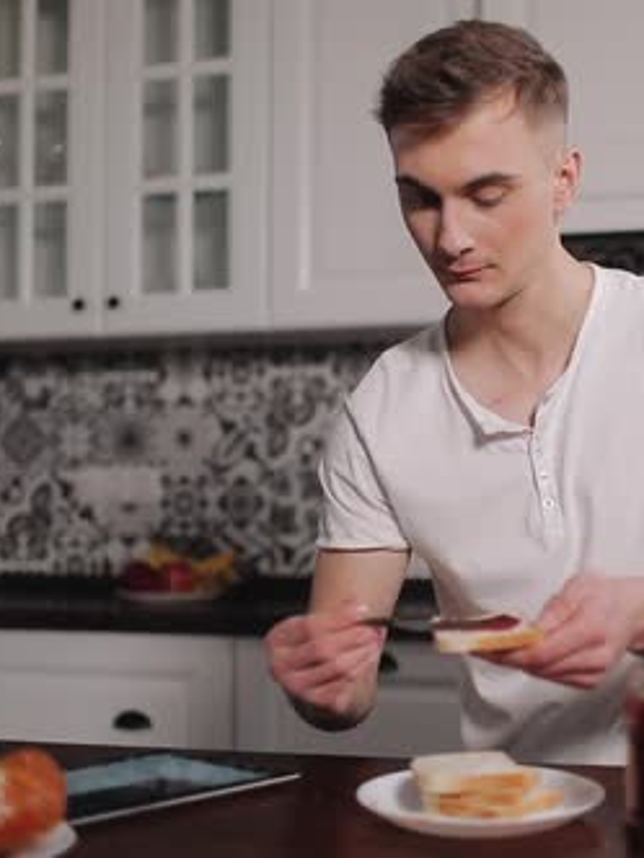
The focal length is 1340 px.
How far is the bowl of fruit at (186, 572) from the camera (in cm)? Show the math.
Opposite edges: (118, 573), (240, 573)
Actual span ≈ 25.5 cm
Span in the image = 240 - 118 = 122 px
Distance = focal length · actual span / span in the image = 1340 · 25.5 / 122 = 280.1 cm
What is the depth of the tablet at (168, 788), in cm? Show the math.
Opposite edges: (67, 819), (295, 772)
Actual span ≈ 19.3 cm
Span in the image = √((295 - 67)² + (819 - 772)²) = 233 px
Distance = focal length · actual span / span in the image = 1340 · 19.3 / 233 = 111.0 cm
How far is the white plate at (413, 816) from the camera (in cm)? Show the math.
Opposite edges: (356, 802), (604, 797)
Actual span ≈ 18.4 cm
Span in the image = √((604 - 356)² + (802 - 797)²) = 248 px
Distance = focal length · actual span / span in the image = 1340 · 18.4 / 248 = 99.4 cm
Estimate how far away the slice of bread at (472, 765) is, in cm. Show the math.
Opposite edges: (416, 782), (522, 765)
Actual span ≈ 7.9 cm
Span in the image = √((522 - 416)² + (782 - 765)²) = 107 px
Distance = focal length · actual span / span in the image = 1340 · 7.9 / 107 = 98.9 cm
